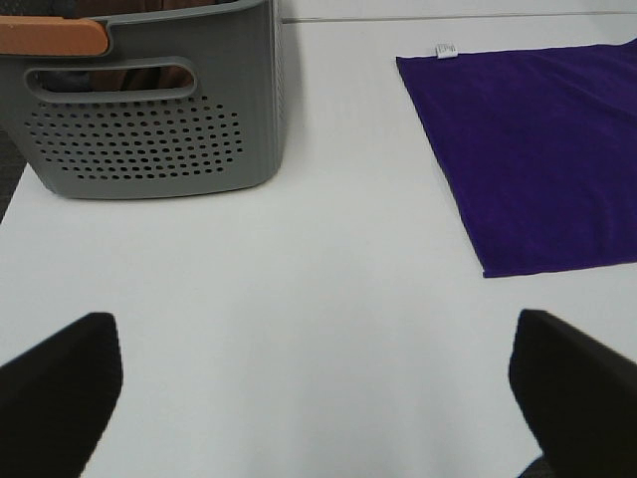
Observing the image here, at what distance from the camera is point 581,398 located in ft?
0.309

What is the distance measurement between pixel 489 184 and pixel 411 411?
245mm

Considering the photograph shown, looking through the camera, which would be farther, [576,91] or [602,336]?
[576,91]

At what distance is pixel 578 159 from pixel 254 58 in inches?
13.96

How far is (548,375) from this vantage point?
0.105 m

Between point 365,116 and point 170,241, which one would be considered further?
point 365,116

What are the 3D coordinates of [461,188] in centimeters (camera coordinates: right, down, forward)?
(14.4, -2.8, 49.0)

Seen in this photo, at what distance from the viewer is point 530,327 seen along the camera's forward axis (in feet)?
0.369

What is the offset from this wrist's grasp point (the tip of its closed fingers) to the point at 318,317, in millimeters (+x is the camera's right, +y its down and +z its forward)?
(2, 50, 279)

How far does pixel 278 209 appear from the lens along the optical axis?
47.2 cm

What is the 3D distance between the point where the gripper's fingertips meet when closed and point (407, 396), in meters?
0.267

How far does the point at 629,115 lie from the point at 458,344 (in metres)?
0.366

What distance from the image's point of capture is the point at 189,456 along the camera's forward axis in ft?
1.094

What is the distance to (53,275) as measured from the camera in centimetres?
42.4

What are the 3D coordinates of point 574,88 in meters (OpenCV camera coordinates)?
(0.307, -0.154, 0.590)

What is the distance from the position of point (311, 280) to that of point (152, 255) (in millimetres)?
143

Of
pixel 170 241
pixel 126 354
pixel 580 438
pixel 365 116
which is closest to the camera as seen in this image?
pixel 580 438

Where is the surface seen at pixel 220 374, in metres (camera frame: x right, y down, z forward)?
(-0.072, 0.118, 0.369)

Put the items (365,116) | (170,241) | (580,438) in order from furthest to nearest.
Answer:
(365,116), (170,241), (580,438)

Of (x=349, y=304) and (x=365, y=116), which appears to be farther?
(x=365, y=116)

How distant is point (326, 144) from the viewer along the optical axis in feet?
1.741

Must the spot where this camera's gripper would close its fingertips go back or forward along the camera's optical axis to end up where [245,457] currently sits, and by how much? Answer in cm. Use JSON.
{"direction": "forward", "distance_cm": 21.3}

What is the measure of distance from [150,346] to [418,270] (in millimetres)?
229

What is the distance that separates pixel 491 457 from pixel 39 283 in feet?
1.237

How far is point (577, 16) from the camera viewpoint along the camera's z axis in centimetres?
70.0

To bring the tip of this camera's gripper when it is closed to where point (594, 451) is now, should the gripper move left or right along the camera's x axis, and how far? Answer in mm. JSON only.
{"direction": "right", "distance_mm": 51}

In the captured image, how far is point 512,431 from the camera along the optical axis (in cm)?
34.5
